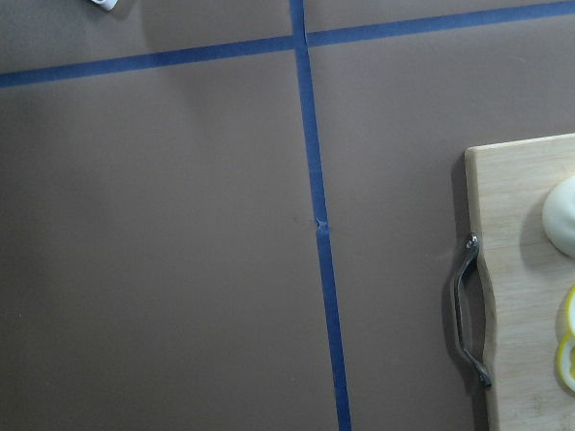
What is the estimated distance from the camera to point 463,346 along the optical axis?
33.1 cm

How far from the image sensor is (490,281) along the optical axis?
1.043 feet

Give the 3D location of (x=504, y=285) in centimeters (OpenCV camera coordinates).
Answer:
(15.3, 4.9, 31.7)

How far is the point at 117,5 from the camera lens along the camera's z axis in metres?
0.32

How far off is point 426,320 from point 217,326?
0.15 metres

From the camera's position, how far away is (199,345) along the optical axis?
33.5 cm

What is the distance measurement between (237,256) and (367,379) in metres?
0.14

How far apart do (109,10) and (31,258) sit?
187 millimetres

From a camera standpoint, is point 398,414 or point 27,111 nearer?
point 27,111

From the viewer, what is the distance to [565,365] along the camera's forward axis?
318mm

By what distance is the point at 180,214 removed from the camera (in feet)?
1.07

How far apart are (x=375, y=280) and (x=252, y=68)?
6.97 inches

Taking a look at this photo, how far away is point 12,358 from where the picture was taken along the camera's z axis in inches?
13.13

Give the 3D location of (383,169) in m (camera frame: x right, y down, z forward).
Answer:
(0.070, -0.034, 0.326)

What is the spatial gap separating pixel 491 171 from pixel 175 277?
236 millimetres

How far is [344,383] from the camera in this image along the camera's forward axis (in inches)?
13.34

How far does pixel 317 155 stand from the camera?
32.5 cm

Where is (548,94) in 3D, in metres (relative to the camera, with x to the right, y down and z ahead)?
(0.186, -0.086, 0.321)

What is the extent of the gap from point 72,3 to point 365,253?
27.3 centimetres
